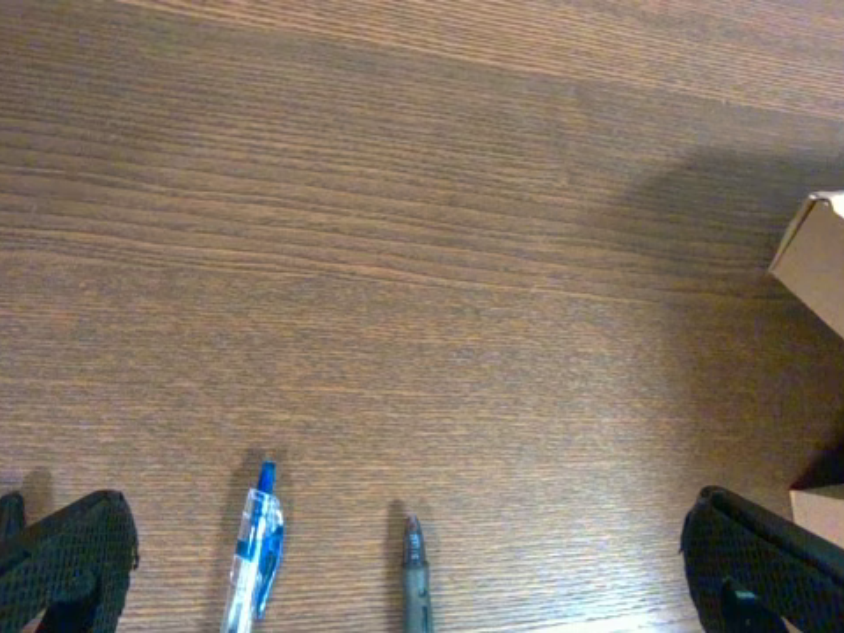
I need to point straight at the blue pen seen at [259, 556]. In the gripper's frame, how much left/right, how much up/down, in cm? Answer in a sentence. The in-plane displacement from the gripper axis to the blue pen seen at [259, 556] amounts to 5.6 cm to the left and 9.3 cm down.
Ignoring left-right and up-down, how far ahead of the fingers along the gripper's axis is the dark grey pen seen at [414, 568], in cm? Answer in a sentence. The forward offset of the dark grey pen seen at [414, 568] from the gripper's fingertips along the approach axis is 8.2 cm.
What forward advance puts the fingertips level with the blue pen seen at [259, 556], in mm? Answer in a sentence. Measured along the approach axis, the fingertips are short of the blue pen seen at [259, 556] by 74 mm.
